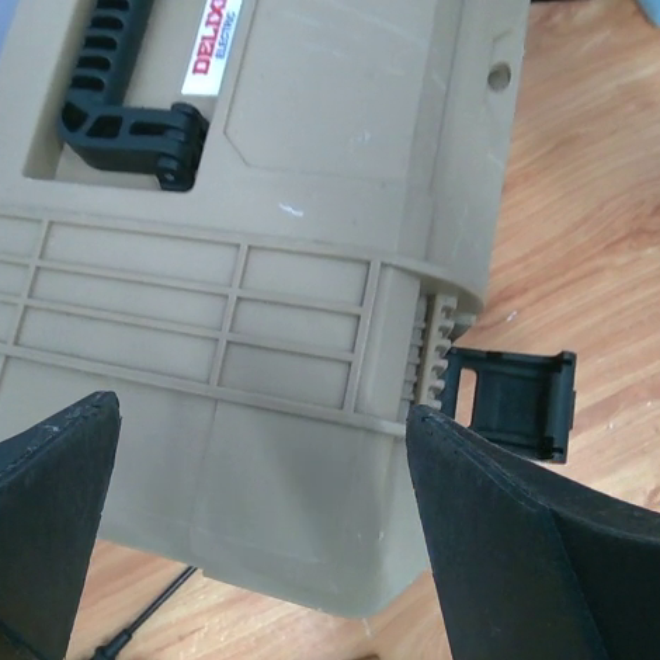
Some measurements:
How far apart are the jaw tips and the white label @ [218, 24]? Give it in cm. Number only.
19.6
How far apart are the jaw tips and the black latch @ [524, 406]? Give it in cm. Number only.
16.1
